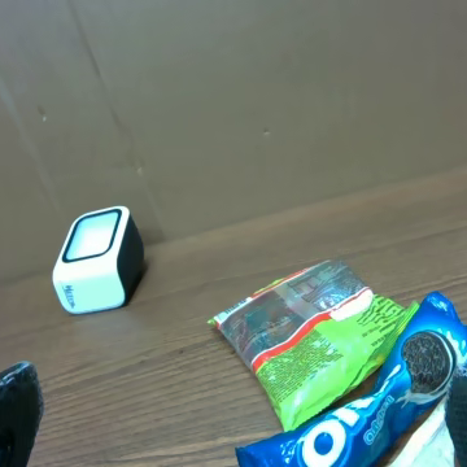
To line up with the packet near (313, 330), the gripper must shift right.
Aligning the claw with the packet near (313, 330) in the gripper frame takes 0.06 meters right and 0.14 meters down.
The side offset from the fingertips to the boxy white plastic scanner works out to 0.17 meters left.
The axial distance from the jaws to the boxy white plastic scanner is 0.36 meters.
